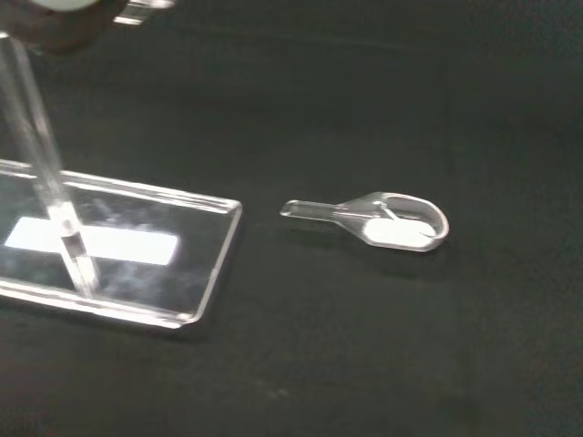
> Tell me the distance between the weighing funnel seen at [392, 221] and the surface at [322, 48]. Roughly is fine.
24 cm
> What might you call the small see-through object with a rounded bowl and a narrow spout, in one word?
Funnel
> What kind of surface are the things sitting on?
They are on a plain, dark, nearly black surface.
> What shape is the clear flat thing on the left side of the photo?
It looks rectangular, with slightly rounded corners and a raised rim.
